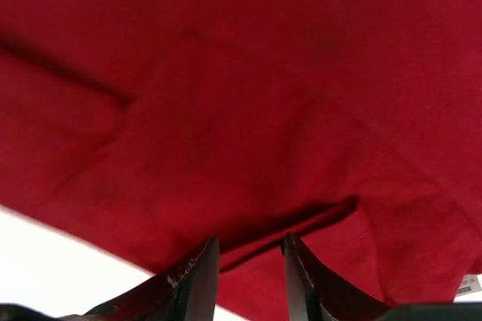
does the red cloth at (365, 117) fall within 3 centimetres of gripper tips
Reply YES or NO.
NO
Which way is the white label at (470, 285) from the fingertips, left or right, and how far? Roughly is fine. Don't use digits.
Fourteen centimetres right
